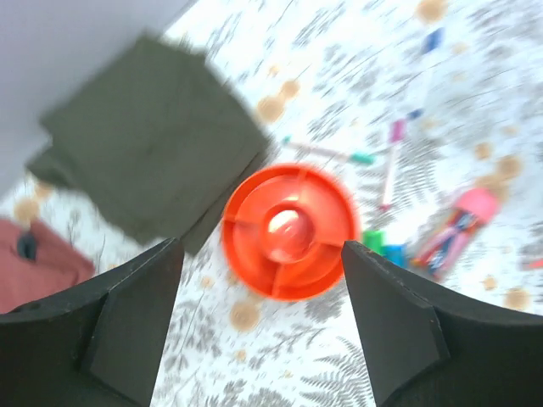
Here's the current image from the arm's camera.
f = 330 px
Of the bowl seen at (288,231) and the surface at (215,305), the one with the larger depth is the surface at (215,305).
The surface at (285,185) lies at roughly 37.4cm from the camera.
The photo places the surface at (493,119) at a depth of 44.3cm.
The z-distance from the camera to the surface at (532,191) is 43.3cm.
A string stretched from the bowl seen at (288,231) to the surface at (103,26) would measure 36.5cm.
